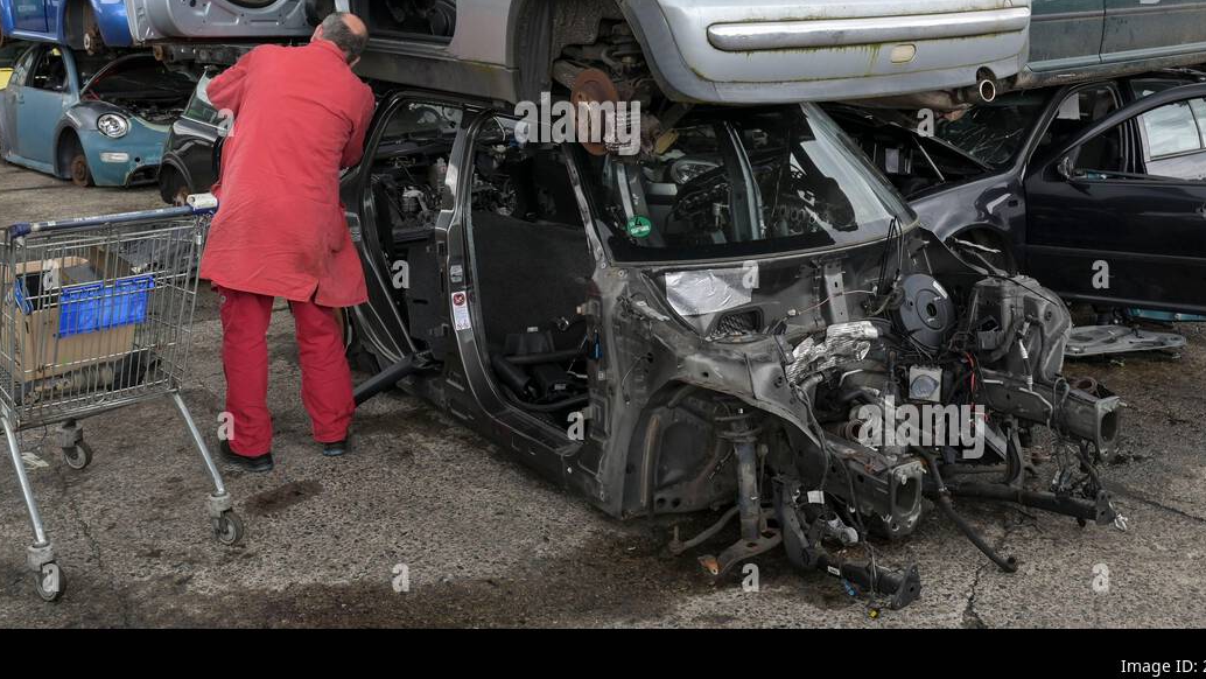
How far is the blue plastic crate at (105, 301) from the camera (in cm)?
404.7
